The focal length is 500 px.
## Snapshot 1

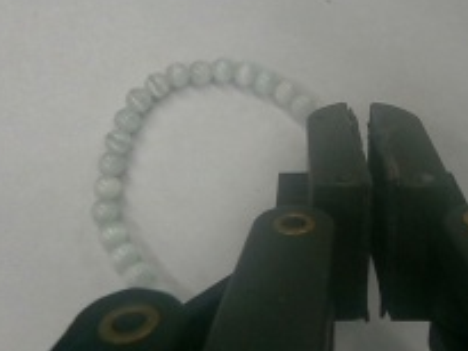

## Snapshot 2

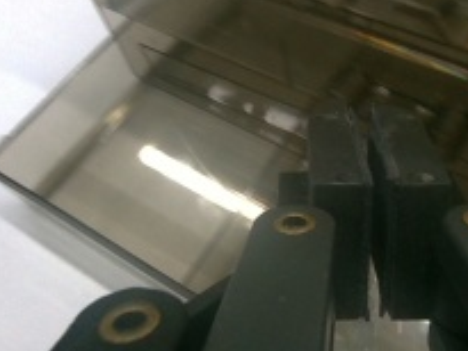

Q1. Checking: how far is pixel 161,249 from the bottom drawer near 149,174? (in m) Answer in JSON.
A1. {"answer_m": 0.029}

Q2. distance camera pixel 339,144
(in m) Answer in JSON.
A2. {"answer_m": 0.088}

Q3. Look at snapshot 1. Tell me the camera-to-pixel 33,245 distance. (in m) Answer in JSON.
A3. {"answer_m": 0.120}

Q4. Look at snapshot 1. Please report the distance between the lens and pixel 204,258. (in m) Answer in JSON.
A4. {"answer_m": 0.111}

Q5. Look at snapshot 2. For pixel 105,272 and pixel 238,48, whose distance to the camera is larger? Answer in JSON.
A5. {"answer": "pixel 105,272"}

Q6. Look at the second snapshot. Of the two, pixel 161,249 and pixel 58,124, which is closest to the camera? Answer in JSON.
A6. {"answer": "pixel 161,249"}

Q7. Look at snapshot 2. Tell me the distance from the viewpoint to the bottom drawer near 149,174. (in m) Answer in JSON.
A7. {"answer_m": 0.180}

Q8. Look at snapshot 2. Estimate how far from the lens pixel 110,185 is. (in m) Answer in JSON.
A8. {"answer_m": 0.181}

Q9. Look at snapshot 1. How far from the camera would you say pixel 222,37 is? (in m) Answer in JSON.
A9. {"answer_m": 0.130}

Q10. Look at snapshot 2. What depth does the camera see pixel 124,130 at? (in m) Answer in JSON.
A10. {"answer_m": 0.192}

